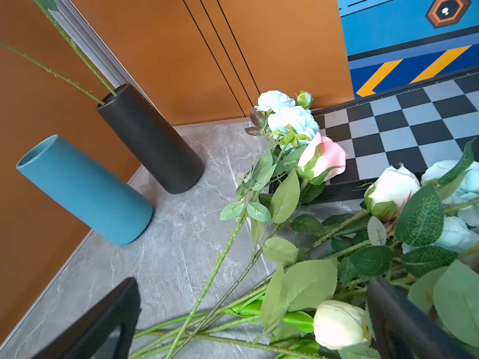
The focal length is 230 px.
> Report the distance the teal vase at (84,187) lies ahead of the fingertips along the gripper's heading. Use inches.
10.0 inches.
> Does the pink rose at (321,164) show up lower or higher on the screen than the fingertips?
Higher.
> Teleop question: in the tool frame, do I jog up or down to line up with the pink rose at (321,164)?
Down.
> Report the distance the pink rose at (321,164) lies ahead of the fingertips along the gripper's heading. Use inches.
7.3 inches.
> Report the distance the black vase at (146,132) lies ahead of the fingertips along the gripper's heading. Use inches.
12.5 inches.
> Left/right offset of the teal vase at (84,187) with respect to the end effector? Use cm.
Left 27.9 centimeters.
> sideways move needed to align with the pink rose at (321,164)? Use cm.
Right 8.0 centimeters.
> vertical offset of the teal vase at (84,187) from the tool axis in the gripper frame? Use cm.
Down 12.3 centimeters.
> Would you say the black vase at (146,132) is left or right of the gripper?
Left.
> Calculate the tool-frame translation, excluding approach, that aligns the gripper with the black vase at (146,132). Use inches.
Left 7.5 inches and down 2.3 inches.
